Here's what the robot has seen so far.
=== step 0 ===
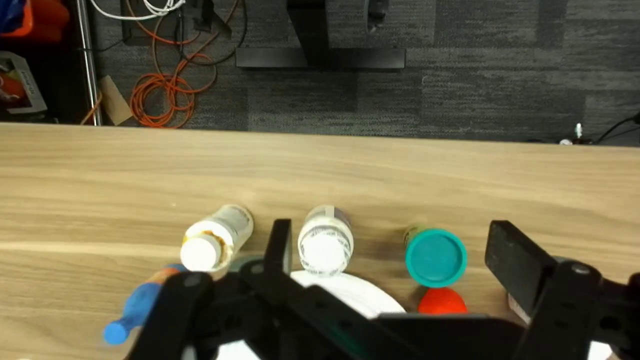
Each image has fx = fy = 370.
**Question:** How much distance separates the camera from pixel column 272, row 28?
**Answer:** Approximately 4.5 feet

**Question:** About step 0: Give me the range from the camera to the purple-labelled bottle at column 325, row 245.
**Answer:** Approximately 0.9 feet

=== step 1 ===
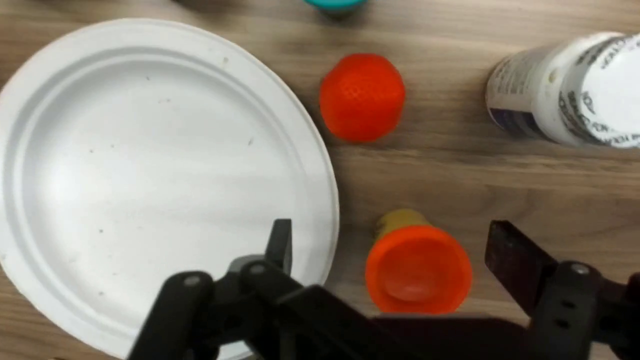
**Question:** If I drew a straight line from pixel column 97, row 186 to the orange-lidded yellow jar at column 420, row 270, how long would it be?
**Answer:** Approximately 0.7 feet

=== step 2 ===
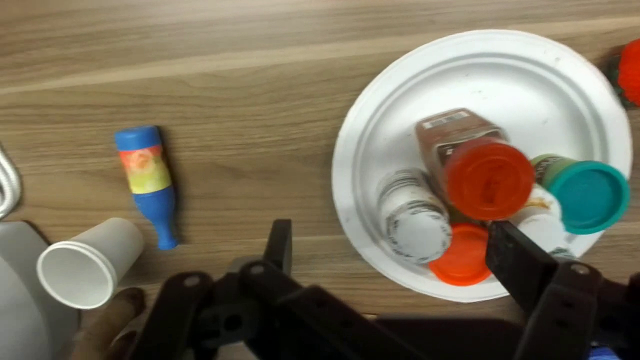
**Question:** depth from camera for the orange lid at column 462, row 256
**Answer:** Approximately 0.9 feet

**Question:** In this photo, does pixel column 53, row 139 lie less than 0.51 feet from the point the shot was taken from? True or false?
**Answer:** False

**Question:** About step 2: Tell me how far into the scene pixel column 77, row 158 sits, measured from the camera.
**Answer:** Approximately 1.1 feet

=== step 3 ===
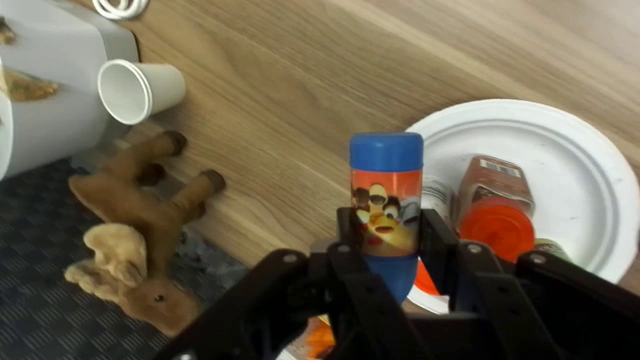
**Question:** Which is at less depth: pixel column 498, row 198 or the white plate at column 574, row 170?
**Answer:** Pixel column 498, row 198

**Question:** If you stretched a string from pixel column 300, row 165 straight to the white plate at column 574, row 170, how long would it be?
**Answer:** Approximately 0.8 feet

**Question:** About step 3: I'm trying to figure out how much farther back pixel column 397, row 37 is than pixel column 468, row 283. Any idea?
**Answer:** Approximately 0.7 feet

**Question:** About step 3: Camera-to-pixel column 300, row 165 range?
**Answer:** Approximately 1.3 feet

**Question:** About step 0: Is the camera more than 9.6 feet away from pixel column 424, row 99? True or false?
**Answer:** False

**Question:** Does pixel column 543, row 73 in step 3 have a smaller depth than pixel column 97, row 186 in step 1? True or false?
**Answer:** False

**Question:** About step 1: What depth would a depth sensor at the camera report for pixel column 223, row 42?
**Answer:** Approximately 0.6 feet

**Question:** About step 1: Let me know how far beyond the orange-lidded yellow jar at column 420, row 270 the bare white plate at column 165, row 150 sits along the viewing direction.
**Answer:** Approximately 0.2 feet

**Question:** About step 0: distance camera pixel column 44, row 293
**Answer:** Approximately 1.3 feet

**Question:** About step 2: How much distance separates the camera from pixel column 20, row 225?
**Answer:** Approximately 1.1 feet

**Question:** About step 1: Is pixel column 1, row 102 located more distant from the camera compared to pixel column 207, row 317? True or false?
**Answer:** True

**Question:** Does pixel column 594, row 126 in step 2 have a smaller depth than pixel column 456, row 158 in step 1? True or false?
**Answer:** False

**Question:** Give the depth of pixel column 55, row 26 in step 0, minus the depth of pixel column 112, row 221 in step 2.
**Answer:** 2.8 feet

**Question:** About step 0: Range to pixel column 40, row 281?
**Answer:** Approximately 1.3 feet

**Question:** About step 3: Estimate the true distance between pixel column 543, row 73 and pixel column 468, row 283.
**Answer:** Approximately 0.8 feet

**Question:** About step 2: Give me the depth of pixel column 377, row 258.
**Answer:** Approximately 1.0 feet

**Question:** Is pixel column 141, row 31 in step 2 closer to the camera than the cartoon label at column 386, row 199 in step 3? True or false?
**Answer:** False

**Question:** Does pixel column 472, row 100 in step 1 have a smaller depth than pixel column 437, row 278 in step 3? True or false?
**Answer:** False

